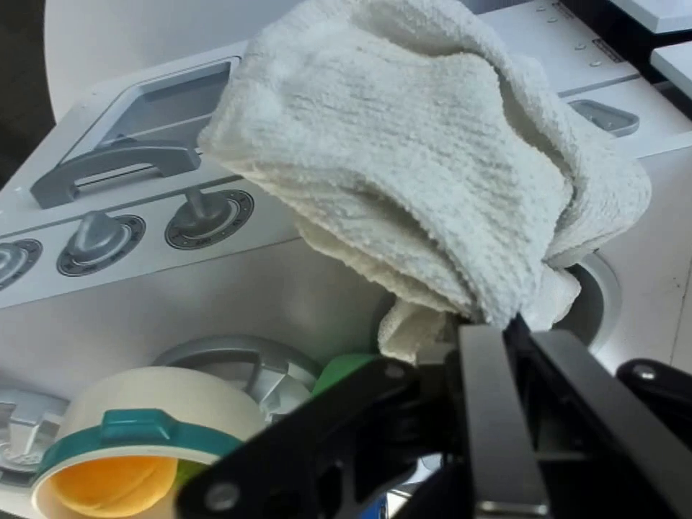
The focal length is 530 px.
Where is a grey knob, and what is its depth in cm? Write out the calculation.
Position in the image: (101, 236)
Edge pixels: (83, 264), (112, 218)
Size in pixels = √((112 − 83)² + (264 − 218)²) = 54 px
Real size ≈ 3.8 cm
Distance = focal length × real size / size in pixels = 530 × 3.8 / 54 = 37.3 cm
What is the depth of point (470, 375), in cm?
11.0
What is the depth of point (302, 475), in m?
0.087
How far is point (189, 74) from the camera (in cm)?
55.9
